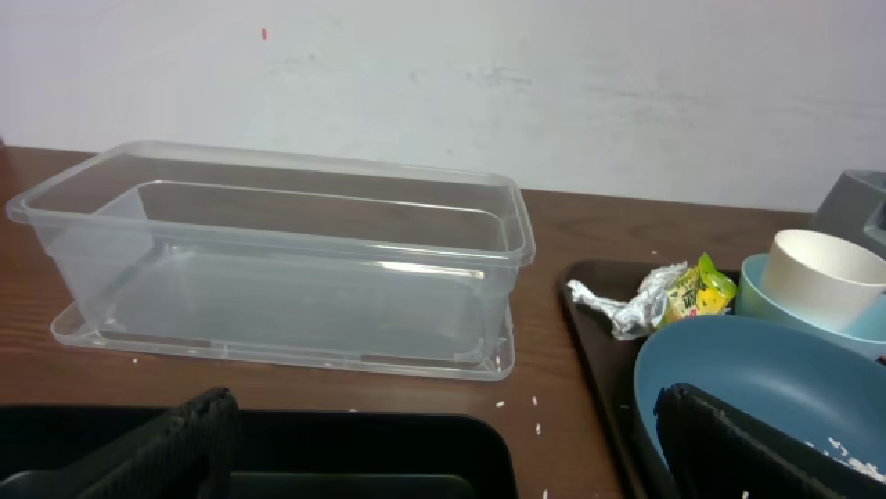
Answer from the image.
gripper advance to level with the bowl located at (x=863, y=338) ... 18.5cm
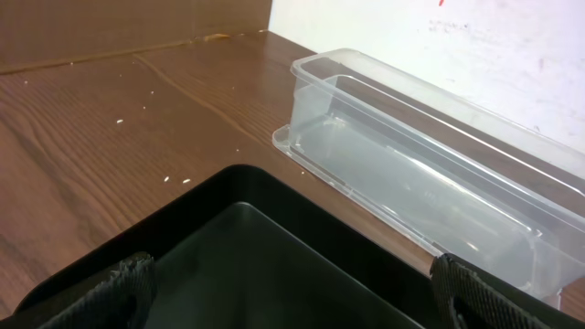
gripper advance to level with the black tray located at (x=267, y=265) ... 10.8cm
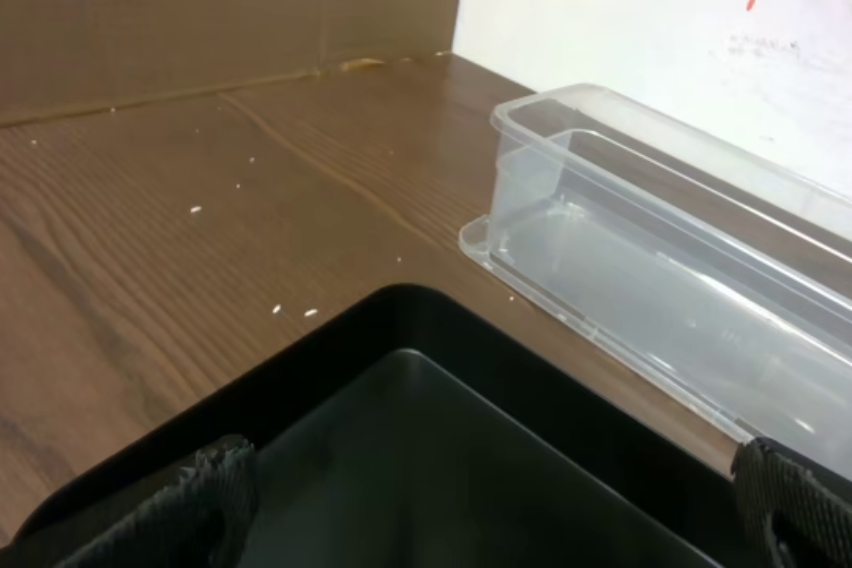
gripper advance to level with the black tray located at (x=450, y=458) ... 10.8cm
